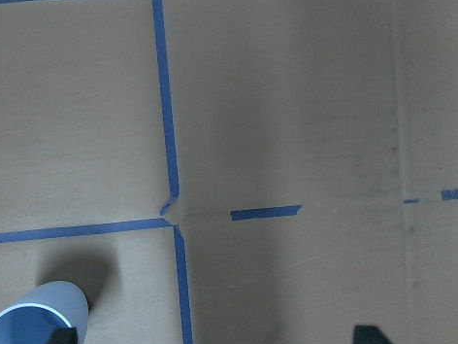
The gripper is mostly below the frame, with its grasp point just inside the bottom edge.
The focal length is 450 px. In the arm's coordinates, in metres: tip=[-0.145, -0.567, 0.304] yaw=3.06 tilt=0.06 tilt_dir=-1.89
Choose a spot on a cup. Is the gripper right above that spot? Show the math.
Cup: pixel (17, 333)
Where the gripper would land: (190, 212)
Offset right in the image: about -0.165 m
Offset up in the image: about -0.106 m
Image right, in the arm's axes = (cos(yaw), sin(yaw)) = (cos(3.06), sin(3.06)) = (-0.997, 0.082)
Image up, in the arm's axes = (-sin(yaw), cos(yaw)) = (-0.082, -0.997)
Move = offset right * image right + offset up * image up = -0.165 * (-0.997, 0.082) + (-0.106) * (-0.082, -0.997) = (0.173, 0.092) m
New position = tip + move = (-0.145, -0.567) + (0.173, 0.092) = (0.028, -0.475) m
Distance to move = sqrt(0.173^2 + 0.092^2) = 0.196 m
Lined up (within 0.02 m)? 0.196 >= 0.02, so no
